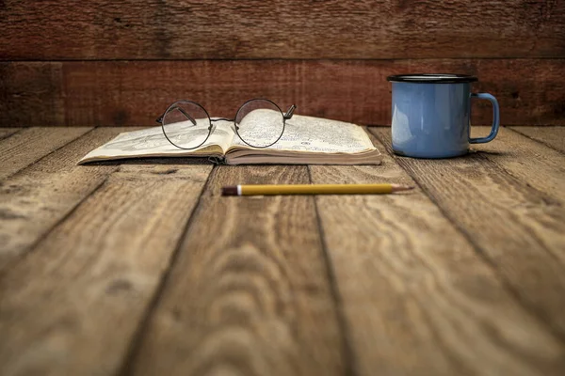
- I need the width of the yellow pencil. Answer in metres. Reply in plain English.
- A grasp on the yellow pencil requires a jaw opening of about 0.008 metres.
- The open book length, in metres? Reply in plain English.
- The longest measurement of the open book is around 0.277 metres.
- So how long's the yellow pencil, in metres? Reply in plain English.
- Measured along its longest side, the yellow pencil is about 0.155 metres.
